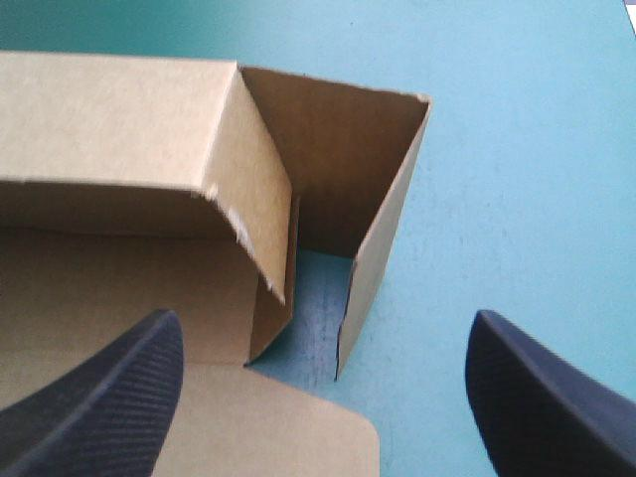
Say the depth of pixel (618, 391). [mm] 359mm
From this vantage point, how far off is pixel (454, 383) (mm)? 358mm
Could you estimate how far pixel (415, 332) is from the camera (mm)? 375mm
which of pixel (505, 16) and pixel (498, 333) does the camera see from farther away pixel (505, 16)
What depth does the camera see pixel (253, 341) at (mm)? 358mm
